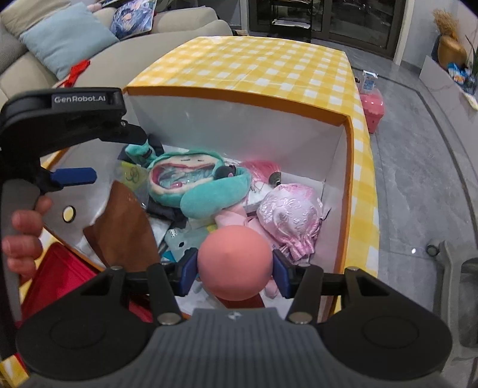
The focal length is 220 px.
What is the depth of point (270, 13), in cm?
171.8
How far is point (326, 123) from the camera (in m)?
0.201
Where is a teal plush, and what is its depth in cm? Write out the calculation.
Position in the image: (208, 198)
Endpoints: (210, 181), (224, 208)
Size in pixels = sqrt((224 - 210)**2 + (208 - 181)**2) = 30 px
True size ~ 2.7 cm
Depth = focal length * true size / size in pixels = 220 * 2.7 / 30 = 19.8 cm
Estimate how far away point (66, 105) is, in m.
0.083
